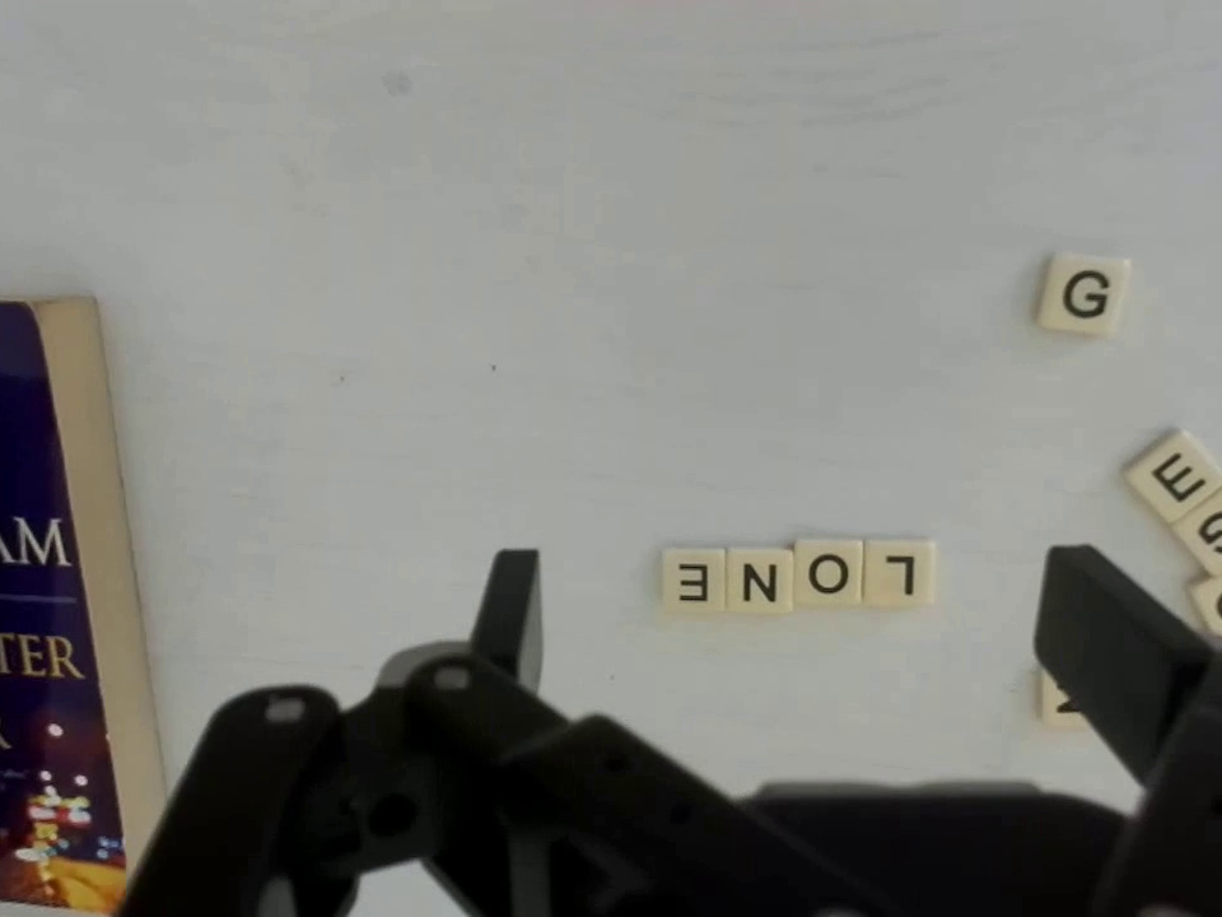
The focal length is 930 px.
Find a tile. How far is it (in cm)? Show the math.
Location: (1171, 475)
Edge pixels: (1151, 447), (1197, 505)
Size in pixels = sqrt((1197 - 1151)^2 + (505 - 447)^2) = 74 px
Real size ≈ 2.0 cm
Depth = focal length * real size / size in pixels = 930 * 2.0 / 74 = 25.1 cm
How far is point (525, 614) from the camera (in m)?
0.134
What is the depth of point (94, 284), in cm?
27.5
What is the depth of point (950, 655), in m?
0.269
